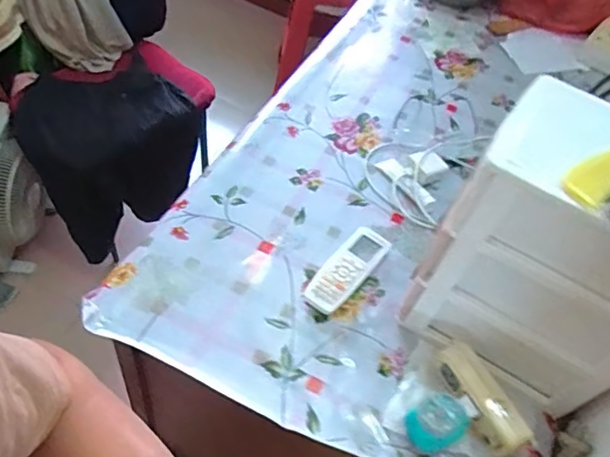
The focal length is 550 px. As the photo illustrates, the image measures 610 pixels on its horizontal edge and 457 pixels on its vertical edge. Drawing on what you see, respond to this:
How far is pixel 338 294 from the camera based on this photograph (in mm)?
726

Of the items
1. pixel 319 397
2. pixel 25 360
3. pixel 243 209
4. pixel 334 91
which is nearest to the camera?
pixel 25 360

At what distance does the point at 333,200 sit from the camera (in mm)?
855

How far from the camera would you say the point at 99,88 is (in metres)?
1.367

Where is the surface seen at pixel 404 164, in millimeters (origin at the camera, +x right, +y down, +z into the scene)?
(162, -102, 913)

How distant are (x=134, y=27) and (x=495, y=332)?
124.3 centimetres

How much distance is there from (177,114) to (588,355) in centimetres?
111.0

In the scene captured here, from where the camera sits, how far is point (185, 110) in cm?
140.5

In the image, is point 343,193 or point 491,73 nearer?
point 343,193

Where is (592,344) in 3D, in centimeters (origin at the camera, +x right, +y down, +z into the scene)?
(31.1, 12.7, 59.6)

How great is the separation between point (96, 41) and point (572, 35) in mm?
1117

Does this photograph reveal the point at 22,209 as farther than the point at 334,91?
Yes

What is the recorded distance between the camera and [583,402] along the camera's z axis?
0.641 m

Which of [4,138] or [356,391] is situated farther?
[4,138]

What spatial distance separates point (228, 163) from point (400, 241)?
0.965 feet

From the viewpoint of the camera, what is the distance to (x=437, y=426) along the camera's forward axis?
55.7cm

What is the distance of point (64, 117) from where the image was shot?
1.375 metres

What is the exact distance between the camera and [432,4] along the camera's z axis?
49.74 inches

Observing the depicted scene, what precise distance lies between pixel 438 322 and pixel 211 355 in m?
0.294

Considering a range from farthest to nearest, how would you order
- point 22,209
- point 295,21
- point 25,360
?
point 295,21, point 22,209, point 25,360

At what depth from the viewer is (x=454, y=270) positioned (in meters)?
0.623

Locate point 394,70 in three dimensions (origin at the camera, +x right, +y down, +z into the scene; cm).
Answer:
(17.2, -30.2, 108.6)

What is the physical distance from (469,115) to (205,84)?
2.475 ft
